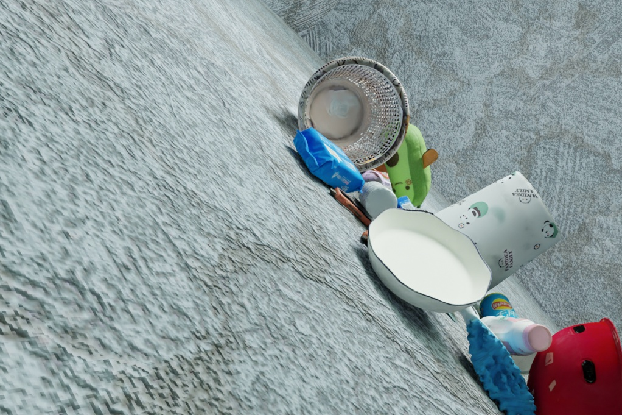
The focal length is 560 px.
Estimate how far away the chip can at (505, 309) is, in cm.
118.5
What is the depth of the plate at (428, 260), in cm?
86.1
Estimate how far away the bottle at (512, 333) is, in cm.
92.1
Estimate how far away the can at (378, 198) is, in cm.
105.9
